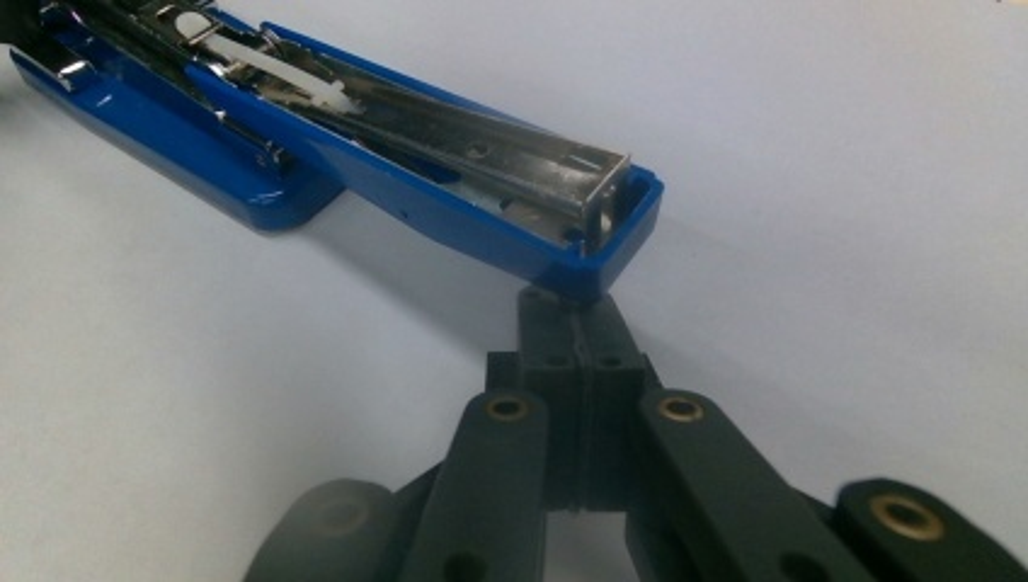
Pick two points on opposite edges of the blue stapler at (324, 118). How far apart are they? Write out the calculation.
Actual span ≈ 4.6 cm
Endpoints: (284, 228), (349, 53)
Span in the image = √((349 - 284)² + (228 - 53)²) = 187 px
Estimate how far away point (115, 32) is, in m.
0.146
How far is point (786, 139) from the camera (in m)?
0.152
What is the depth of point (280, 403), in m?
0.112
